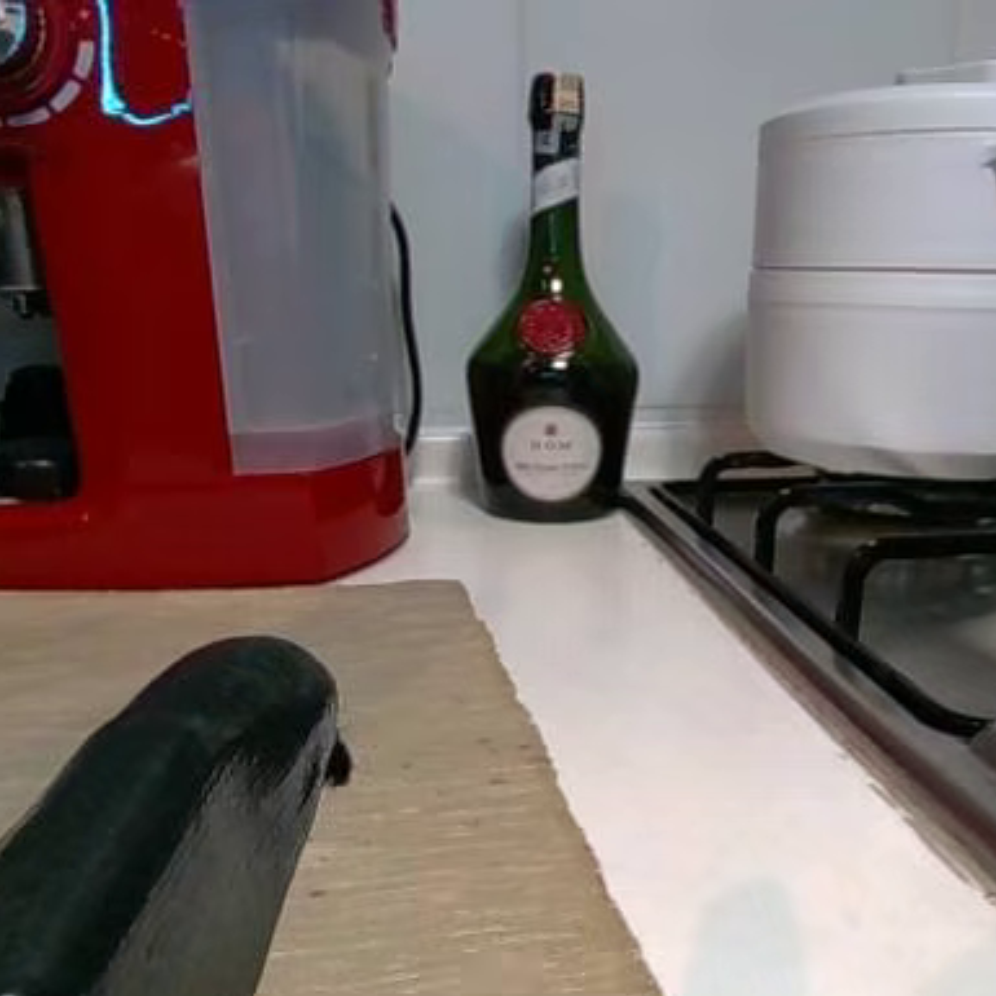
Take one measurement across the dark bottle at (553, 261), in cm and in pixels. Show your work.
True span ≈ 24.0 cm
Edges: (553, 76), (553, 521)
Span in the image = 521 - 76 = 445 px
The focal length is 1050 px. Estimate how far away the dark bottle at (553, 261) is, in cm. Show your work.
Depth = focal length * true span / span in the image = 1050 * 24.0 / 445 = 56.6 cm
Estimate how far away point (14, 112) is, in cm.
40.6
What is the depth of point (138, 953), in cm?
6.2
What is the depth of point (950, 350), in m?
0.474
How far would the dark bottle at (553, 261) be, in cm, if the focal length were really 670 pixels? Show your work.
Depth = focal length * true span / span in the image = 670 * 24.0 / 445 = 36.1 cm
